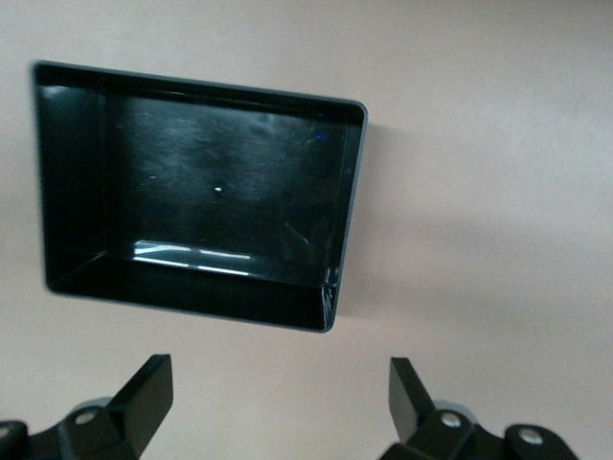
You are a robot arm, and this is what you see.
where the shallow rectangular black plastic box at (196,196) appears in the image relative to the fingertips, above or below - above
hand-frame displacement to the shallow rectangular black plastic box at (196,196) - left 13.1 cm, then up 6.7 cm, then forward 32.5 cm
